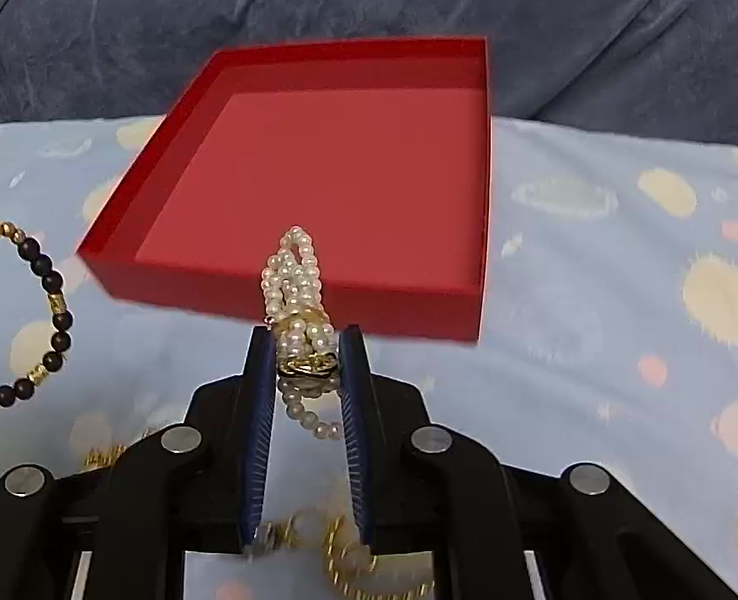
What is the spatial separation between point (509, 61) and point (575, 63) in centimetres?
10.2

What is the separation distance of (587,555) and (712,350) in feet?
0.811

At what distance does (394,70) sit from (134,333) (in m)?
0.287

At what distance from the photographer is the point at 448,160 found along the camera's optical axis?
0.356 meters

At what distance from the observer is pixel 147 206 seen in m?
0.346

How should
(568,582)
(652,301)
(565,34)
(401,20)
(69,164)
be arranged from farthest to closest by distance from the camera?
(401,20) > (565,34) > (69,164) > (652,301) > (568,582)

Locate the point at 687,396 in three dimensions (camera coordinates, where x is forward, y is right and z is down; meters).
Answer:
(0.237, 0.170, 0.059)

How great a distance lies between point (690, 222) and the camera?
0.298m

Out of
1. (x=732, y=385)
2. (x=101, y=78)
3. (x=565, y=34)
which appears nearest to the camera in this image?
(x=732, y=385)

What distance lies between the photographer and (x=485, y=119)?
0.374 meters

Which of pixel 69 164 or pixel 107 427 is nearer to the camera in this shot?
pixel 107 427

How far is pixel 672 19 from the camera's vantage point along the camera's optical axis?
588mm

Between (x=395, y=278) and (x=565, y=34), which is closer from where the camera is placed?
(x=395, y=278)

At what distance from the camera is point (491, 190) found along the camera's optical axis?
0.331 metres

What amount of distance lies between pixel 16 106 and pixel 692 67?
1.397 meters

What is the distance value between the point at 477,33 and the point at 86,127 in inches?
21.80

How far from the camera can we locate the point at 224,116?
423mm

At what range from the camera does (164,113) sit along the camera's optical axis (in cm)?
91.3

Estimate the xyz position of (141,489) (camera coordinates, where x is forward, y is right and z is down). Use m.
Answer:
(0.068, -0.032, 0.029)

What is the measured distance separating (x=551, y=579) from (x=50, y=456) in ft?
0.936

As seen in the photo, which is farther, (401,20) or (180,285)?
(401,20)

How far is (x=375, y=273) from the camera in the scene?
30.9 cm

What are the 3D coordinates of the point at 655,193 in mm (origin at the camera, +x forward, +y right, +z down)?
(314, 201, -64)
